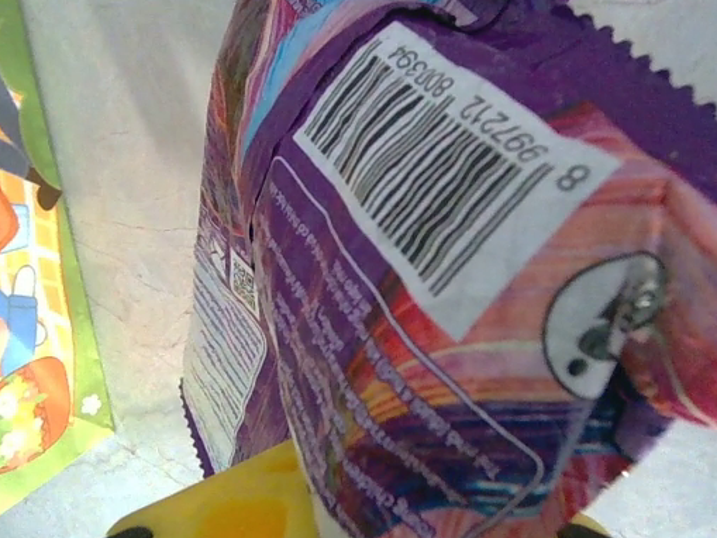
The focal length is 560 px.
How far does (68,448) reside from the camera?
0.229 metres

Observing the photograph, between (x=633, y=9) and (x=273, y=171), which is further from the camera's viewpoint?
(x=633, y=9)

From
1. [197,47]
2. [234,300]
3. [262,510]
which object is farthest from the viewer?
[197,47]

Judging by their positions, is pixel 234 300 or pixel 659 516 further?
pixel 659 516

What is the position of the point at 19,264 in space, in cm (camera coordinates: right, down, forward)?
(-12.3, -0.2, 19.6)

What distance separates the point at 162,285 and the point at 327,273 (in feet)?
0.529

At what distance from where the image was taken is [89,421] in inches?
9.33

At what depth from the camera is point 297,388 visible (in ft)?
0.222

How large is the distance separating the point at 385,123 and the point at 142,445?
0.228 metres

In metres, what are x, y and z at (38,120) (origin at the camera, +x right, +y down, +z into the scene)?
(-0.121, -0.056, 0.204)

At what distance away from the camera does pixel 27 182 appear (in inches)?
7.81

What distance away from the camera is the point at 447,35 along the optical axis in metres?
0.064

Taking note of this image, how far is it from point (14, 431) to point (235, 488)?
0.174 meters

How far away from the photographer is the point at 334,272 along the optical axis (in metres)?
0.060

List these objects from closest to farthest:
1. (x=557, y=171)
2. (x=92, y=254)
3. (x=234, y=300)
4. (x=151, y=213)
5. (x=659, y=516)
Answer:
1. (x=557, y=171)
2. (x=234, y=300)
3. (x=659, y=516)
4. (x=151, y=213)
5. (x=92, y=254)

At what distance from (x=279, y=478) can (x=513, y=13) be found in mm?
69

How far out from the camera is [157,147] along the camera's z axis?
0.187 metres

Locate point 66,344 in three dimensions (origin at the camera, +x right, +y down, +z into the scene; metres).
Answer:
(-0.118, 0.031, 0.221)

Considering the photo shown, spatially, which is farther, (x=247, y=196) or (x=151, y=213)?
(x=151, y=213)

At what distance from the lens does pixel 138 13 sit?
0.569 ft

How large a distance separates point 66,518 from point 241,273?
0.880ft

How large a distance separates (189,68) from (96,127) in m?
0.051

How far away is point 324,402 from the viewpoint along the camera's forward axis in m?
0.061
